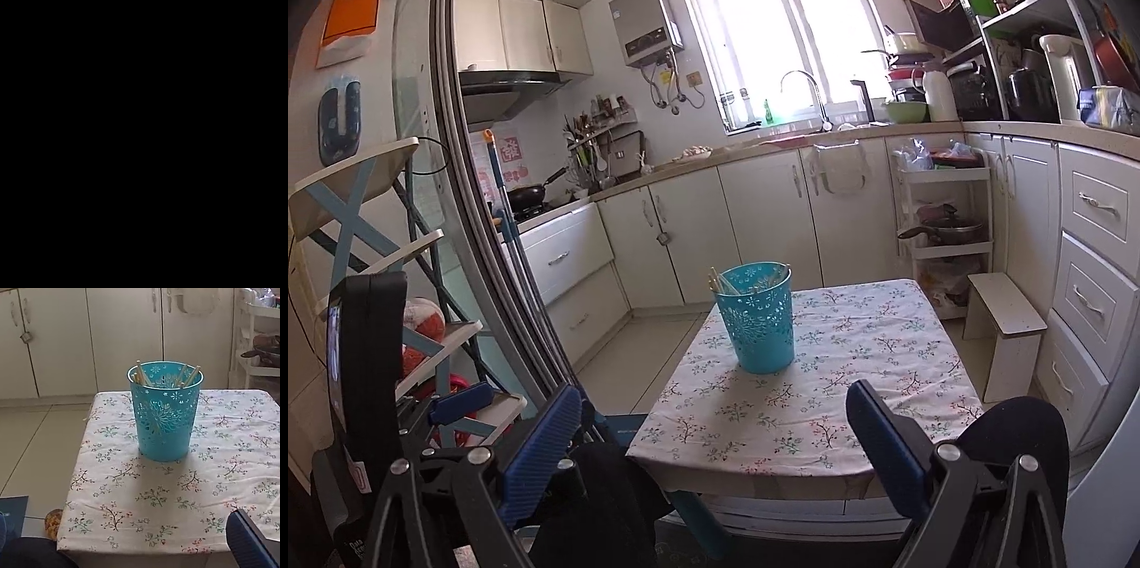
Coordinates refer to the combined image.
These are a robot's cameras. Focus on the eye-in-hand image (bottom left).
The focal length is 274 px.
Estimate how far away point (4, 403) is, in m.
1.667
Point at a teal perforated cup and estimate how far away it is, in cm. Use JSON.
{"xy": [165, 411], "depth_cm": 44.6}
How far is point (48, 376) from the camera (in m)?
1.524
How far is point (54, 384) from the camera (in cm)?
155.5
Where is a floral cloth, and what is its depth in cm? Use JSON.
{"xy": [205, 501], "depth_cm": 41.8}
